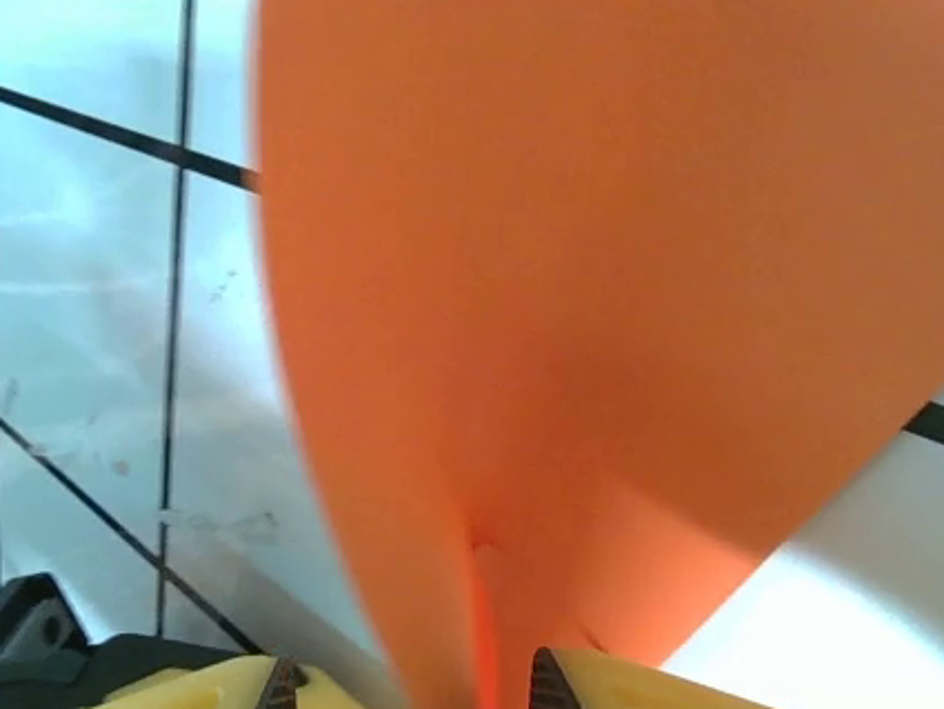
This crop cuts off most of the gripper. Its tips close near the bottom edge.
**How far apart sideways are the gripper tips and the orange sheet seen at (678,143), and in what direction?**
right 31mm

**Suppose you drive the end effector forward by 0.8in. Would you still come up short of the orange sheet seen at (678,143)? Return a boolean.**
true

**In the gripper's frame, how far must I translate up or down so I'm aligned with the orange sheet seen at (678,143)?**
up 50mm

